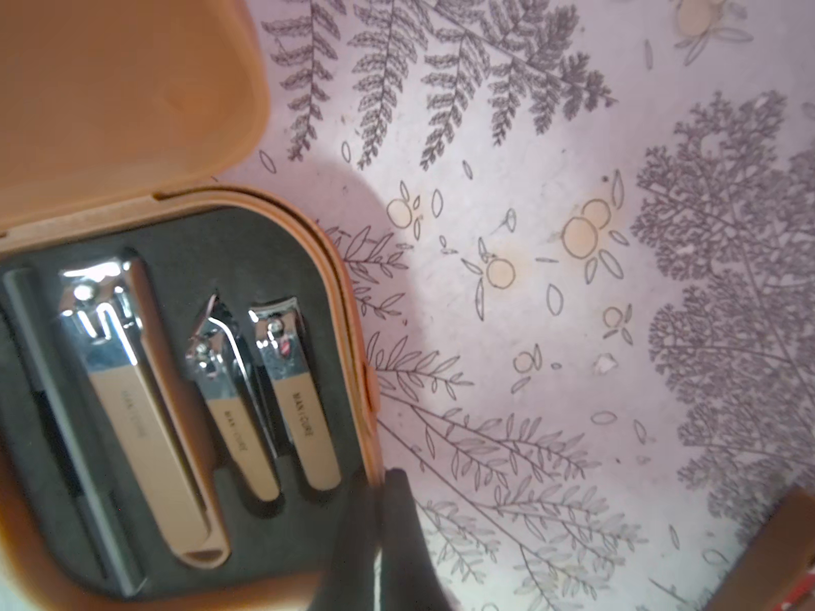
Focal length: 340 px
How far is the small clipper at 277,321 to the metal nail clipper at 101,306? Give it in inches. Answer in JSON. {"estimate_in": 1.7}
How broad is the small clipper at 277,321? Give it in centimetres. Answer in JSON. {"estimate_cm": 1.1}
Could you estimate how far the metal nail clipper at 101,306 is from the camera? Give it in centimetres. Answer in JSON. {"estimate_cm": 8.5}
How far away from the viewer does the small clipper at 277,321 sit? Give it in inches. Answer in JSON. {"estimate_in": 3.6}
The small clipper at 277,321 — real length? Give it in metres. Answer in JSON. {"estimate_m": 0.051}
